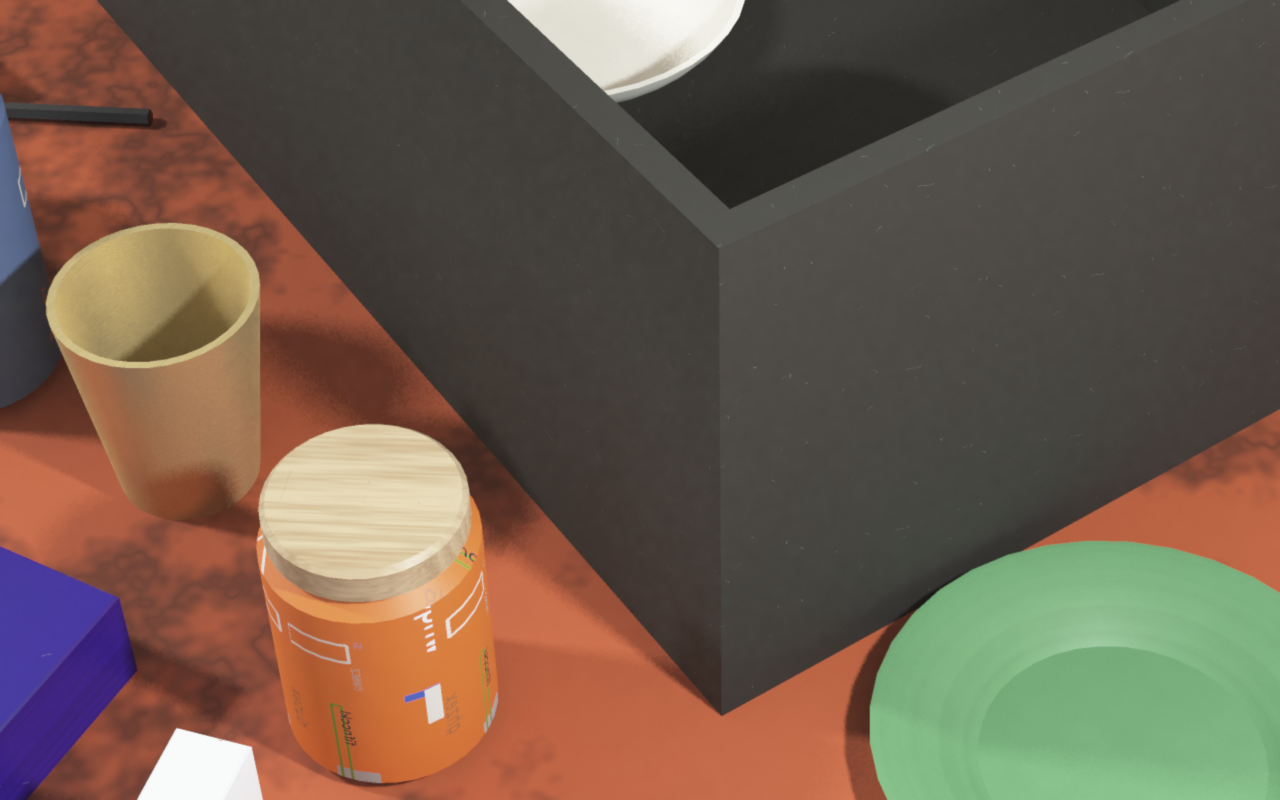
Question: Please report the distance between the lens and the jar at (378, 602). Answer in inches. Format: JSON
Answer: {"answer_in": 33.0}

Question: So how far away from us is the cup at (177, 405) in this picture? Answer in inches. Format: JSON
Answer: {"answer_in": 37.0}

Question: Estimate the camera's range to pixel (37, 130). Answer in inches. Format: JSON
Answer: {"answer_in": 45.7}

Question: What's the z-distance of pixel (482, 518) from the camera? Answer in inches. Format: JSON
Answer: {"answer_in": 39.0}

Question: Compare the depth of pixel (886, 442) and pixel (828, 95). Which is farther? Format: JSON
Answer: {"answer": "pixel (828, 95)"}

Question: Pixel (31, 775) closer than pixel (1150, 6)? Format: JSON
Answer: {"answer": true}

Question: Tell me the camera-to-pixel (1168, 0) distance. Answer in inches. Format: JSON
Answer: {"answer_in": 46.5}

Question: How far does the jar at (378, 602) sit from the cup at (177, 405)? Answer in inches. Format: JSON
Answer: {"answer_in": 5.7}

